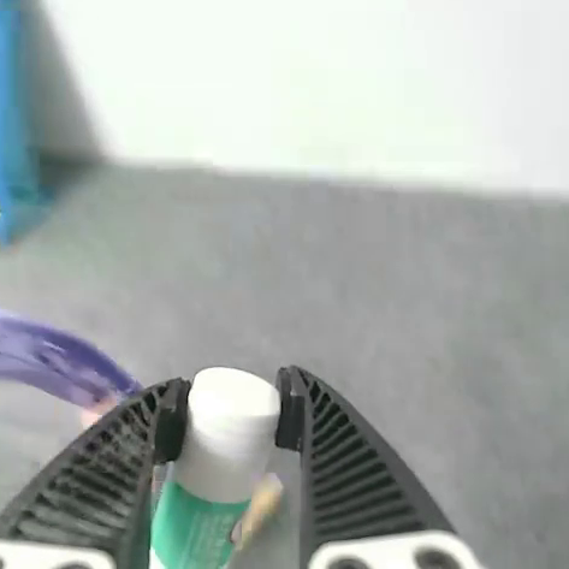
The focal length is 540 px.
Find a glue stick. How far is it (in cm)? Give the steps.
Pixel: (233, 407)
Edges: (174, 462), (255, 485)
Size in pixels = √((255 - 174)² + (485 - 462)²) = 84 px
Actual size ≈ 1.9 cm
Depth = focal length · actual size / size in pixels = 540 · 1.9 / 84 = 12.2 cm
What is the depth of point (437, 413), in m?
0.33
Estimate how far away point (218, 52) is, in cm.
47.6
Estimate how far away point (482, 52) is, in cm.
40.2
